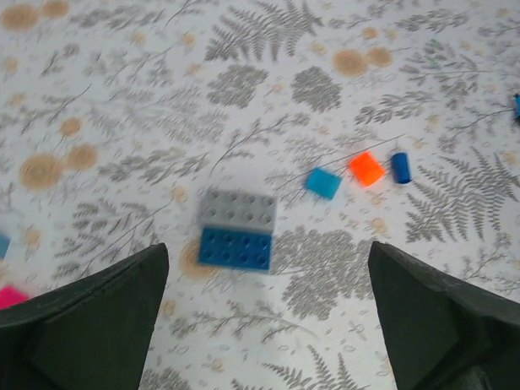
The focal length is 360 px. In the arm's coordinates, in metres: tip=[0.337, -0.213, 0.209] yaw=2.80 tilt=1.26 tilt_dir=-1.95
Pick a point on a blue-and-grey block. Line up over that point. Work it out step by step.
Blue-and-grey block: at (234, 210)
Going straight down, the gripper lands at: (246, 306)
Error right in the image ≈ -0.014 m
Error up in the image ≈ 0.076 m
Image right, in the arm's axes = (cos(yaw), sin(yaw)) = (cos(2.80), sin(2.80)) = (-0.942, 0.335)
Image up, in the arm's axes = (-sin(yaw), cos(yaw)) = (-0.335, -0.942)
Move = error right × image right + error up × image up = -0.014 × (-0.942, 0.335) + 0.076 × (-0.335, -0.942) = (-0.012, -0.076) m
New position = tip + move = (0.337, -0.213) + (-0.012, -0.076) = (0.325, -0.289) m
Length of the move = √((-0.012)² + (-0.076)²) = 0.077 m
Already lined up (within 0.02 m)? 0.077 ≥ 0.02, so no
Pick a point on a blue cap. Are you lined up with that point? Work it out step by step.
Blue cap: at (400, 159)
Going straight down, the gripper lands at: (246, 306)
Error right in the image ≈ 0.157 m
Error up in the image ≈ 0.149 m
Image right, in the arm's axes = (cos(yaw), sin(yaw)) = (cos(2.80), sin(2.80)) = (-0.942, 0.335)
Image up, in the arm's axes = (-sin(yaw), cos(yaw)) = (-0.335, -0.942)
Move = error right × image right + error up × image up = 0.157 × (-0.942, 0.335) + 0.149 × (-0.335, -0.942) = (-0.198, -0.088) m
New position = tip + move = (0.337, -0.213) + (-0.198, -0.088) = (0.139, -0.301) m
Length of the move = √((-0.198)² + (-0.088)²) = 0.217 m
Lined up (within 0.02 m)? 0.217 ≥ 0.02, so no
